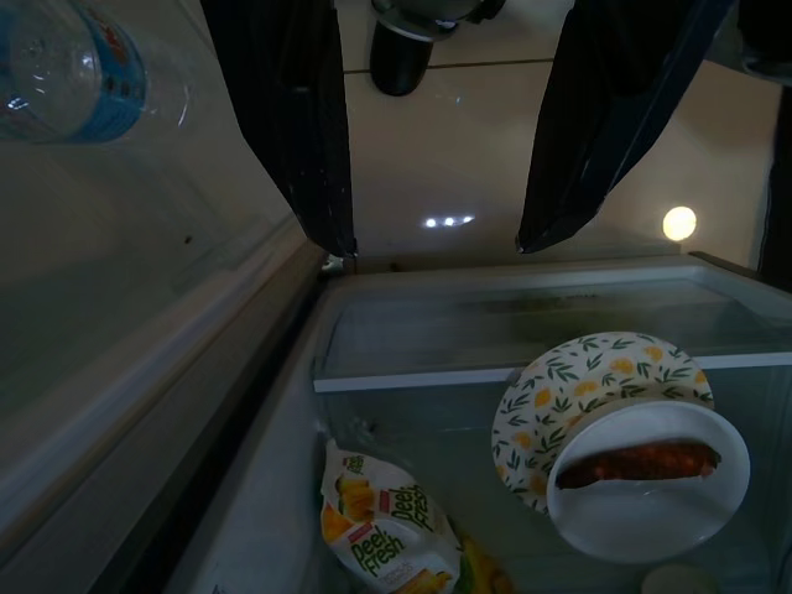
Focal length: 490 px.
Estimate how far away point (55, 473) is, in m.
0.116
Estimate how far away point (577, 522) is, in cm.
30.7
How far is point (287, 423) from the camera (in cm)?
24.5
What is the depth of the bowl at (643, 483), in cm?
29.1
